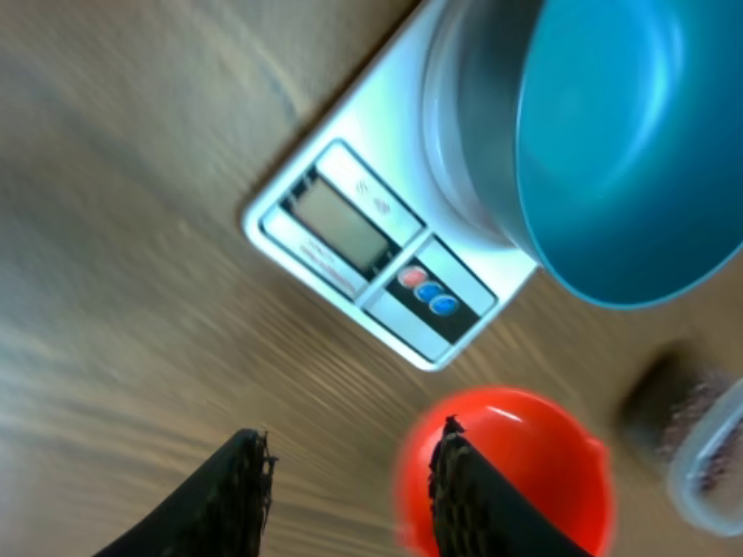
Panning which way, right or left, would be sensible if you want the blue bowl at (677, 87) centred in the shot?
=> right
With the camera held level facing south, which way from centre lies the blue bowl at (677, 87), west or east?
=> west
